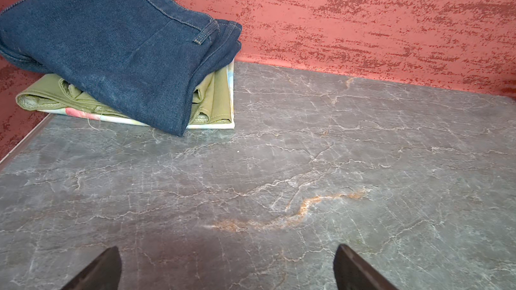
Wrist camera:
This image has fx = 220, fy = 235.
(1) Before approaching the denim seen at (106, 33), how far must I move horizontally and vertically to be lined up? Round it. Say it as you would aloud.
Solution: left by six inches / up by three inches
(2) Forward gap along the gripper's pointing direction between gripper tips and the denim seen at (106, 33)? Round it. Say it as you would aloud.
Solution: nine inches
